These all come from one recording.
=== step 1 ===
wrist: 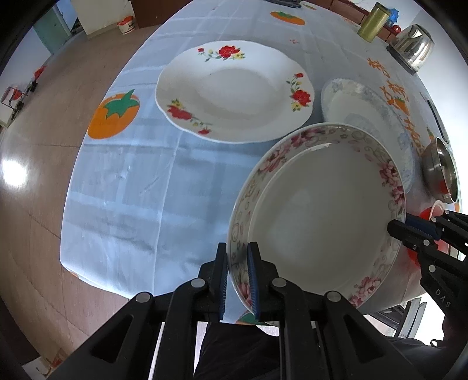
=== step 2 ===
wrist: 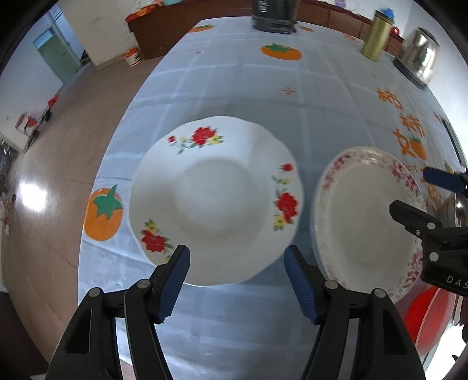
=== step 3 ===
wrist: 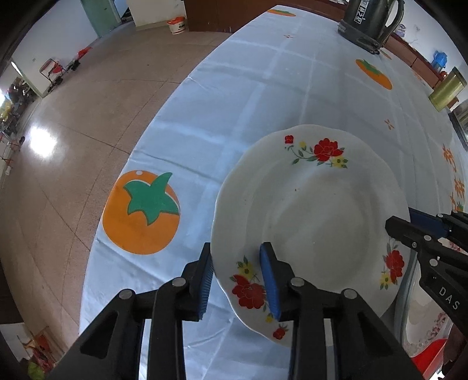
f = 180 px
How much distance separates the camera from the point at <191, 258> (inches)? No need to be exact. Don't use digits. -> Five inches.
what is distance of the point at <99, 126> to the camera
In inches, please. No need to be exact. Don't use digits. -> Forty-eight inches.
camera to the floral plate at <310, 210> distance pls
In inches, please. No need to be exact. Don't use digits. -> Five inches.
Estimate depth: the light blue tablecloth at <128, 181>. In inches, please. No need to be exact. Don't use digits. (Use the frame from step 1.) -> Seven inches.
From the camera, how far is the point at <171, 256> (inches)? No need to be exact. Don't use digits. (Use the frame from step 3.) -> Five inches.
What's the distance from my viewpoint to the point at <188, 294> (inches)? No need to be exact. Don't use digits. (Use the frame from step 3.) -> Three inches.
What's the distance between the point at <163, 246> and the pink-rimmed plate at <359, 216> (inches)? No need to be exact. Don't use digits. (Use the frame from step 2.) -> Eight inches.
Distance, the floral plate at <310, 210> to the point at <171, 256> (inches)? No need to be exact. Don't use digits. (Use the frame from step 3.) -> Five inches.
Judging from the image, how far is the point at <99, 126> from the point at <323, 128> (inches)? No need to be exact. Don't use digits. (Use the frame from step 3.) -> Seventy-three inches.
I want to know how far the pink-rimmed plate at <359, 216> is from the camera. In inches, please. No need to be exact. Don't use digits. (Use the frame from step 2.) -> Seven inches.
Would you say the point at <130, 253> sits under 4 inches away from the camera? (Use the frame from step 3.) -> No.
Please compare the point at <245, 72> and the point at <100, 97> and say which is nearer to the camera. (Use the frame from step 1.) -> The point at <245, 72>.
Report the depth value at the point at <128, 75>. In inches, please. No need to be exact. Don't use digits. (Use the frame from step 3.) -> Fifty-four inches.
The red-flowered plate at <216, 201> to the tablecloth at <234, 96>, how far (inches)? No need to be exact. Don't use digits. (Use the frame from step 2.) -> Seven inches.
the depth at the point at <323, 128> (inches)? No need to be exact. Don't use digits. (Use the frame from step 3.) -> Five inches.
